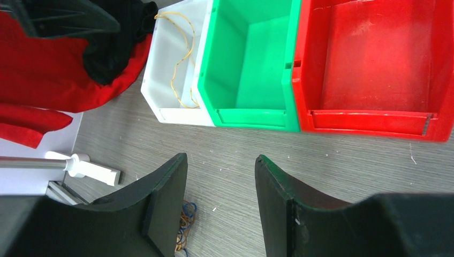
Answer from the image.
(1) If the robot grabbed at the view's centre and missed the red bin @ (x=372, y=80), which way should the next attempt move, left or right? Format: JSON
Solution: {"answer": "right"}
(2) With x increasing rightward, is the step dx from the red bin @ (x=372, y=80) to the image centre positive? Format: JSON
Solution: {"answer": "no"}
